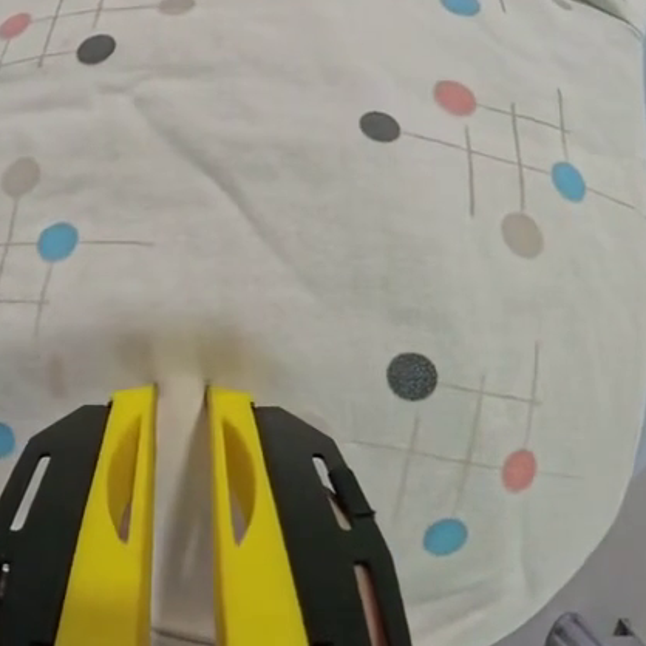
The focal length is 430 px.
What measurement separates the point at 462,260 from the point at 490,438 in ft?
0.26

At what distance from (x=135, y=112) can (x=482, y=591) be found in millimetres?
283

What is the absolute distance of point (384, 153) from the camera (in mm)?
203

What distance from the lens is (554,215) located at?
21.4cm

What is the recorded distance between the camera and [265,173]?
19.2cm

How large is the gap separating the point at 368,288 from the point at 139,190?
4.35 inches

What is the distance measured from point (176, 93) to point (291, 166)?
0.07 metres

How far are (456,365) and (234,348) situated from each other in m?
0.10

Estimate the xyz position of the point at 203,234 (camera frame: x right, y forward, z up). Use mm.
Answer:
(-50, 184, 40)

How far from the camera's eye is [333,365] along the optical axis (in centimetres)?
18.6

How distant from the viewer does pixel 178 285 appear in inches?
7.02

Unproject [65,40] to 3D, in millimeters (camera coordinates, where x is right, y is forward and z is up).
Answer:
(-118, 178, 156)

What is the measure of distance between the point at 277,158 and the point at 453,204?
0.08m

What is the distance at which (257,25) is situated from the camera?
7.87 inches

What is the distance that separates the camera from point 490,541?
0.617ft

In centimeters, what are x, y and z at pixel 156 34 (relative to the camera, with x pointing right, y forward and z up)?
(-7.1, 18.9, 15.1)

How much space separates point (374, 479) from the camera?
18.1 centimetres

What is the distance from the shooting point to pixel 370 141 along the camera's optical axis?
202mm
